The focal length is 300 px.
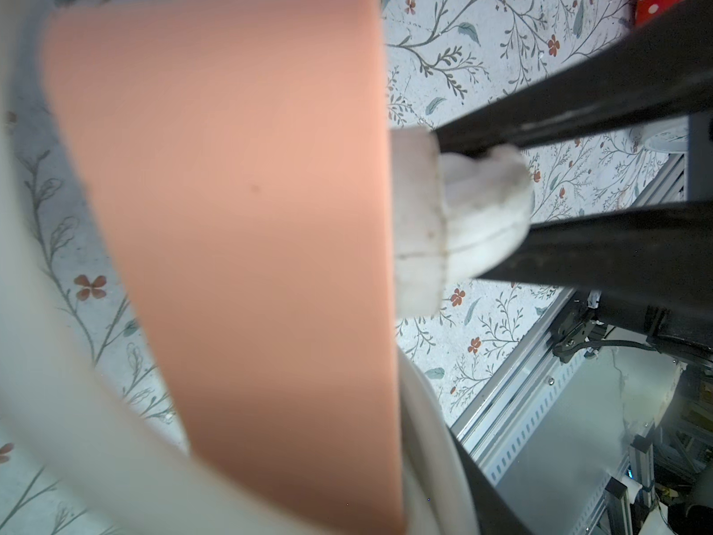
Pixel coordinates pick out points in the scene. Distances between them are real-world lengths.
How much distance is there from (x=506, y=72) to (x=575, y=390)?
16.67 inches

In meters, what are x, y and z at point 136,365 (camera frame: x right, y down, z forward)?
(-0.120, 0.050, 0.161)

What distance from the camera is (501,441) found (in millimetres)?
369

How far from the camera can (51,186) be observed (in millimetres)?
131

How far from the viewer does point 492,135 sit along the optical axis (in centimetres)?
6.4

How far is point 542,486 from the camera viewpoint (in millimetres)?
449

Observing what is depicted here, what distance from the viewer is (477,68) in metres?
0.249

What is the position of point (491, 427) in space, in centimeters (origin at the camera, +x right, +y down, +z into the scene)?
(15.6, 17.5, 35.3)

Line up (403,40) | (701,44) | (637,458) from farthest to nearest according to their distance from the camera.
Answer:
(637,458), (403,40), (701,44)

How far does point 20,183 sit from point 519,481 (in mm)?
558

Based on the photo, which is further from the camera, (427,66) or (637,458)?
(637,458)

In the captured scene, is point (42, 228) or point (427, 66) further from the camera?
point (427, 66)

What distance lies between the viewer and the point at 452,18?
9.00 inches

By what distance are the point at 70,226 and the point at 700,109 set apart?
214 mm

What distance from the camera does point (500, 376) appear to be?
1.149 feet

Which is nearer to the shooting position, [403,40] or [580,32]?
[403,40]

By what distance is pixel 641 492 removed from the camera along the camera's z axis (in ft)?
2.125

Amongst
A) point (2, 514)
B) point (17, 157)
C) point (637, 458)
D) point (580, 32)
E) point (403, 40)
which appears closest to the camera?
point (17, 157)

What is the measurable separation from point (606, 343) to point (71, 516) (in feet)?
1.864

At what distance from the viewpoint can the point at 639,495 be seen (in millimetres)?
645

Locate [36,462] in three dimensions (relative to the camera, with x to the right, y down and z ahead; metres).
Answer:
(-0.163, 0.094, 0.149)

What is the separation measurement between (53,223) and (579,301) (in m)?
0.511
